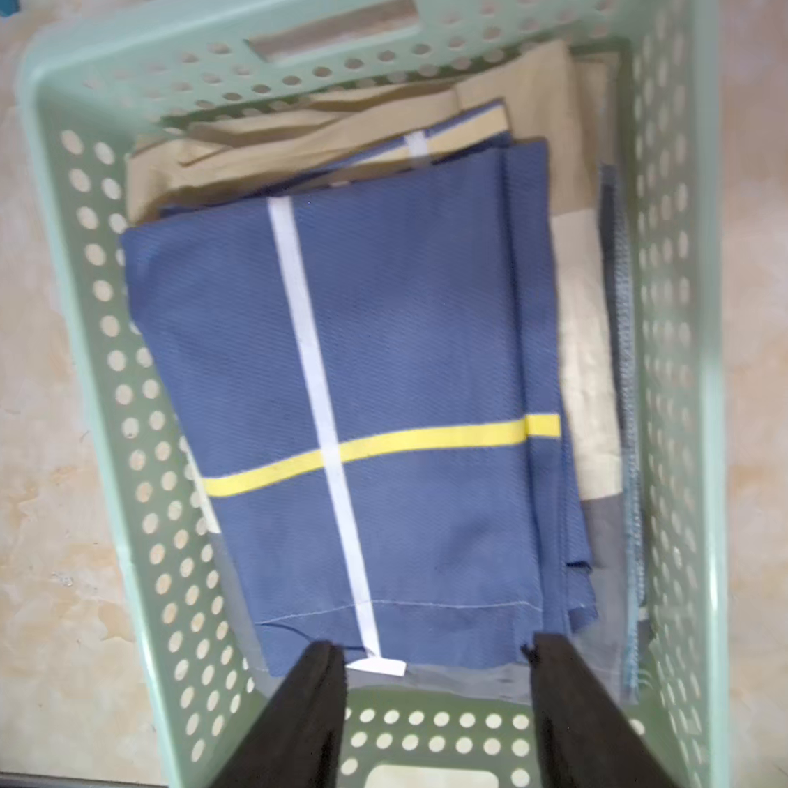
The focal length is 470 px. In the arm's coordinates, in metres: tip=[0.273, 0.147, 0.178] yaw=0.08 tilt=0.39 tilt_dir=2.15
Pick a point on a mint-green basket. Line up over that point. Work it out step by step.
Mint-green basket: pixel (183, 56)
Spot straight below the gripper: (479, 501)
Offset right in the picture ~ -0.115 m
Offset up in the picture ~ 0.167 m
Picture right, in the arm's axes = (cos(yaw), sin(yaw)) = (cos(0.08), sin(0.08)) = (0.997, 0.080)
Picture up, in the arm's axes = (-sin(yaw), cos(yaw)) = (-0.080, 0.997)
Move = offset right * picture right + offset up * picture up = -0.115 * (0.997, 0.080) + 0.167 * (-0.080, 0.997) = (-0.128, 0.157) m
New position = tip + move = (0.273, 0.147) + (-0.128, 0.157) = (0.145, 0.304) m
Length of the move = sqrt((-0.128)**2 + 0.157**2) = 0.203 m
Lined up already (within 0.02 m)? 0.203 >= 0.02, so no
